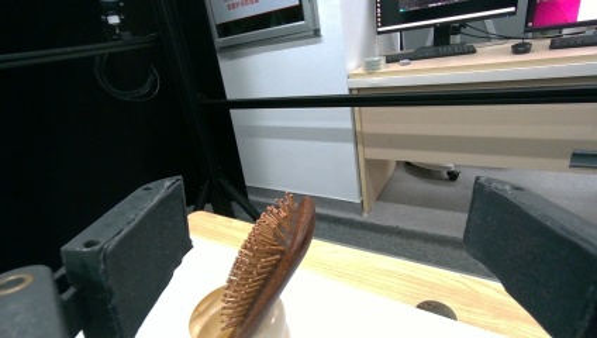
Checking: how far is the point at x=162, y=111 from my camera right now?
Answer: approx. 58.2 inches
From where this photo was taken, how far away is the point at x=293, y=292?
Answer: approx. 16.9 inches
How far is the point at x=451, y=130 from me, looking through this camera?
Answer: approx. 49.4 inches
Please tell me the depth of the point at x=437, y=65 as seen from the camera.
Answer: approx. 46.7 inches
The point at x=79, y=138 is less than 120 inches from camera, true? Write 1 for yes and 0 for no.
Answer: 1
Tell me if the point at x=202, y=252 is farther away than the point at x=296, y=103. Write 1 for yes and 0 for no.
Answer: 0
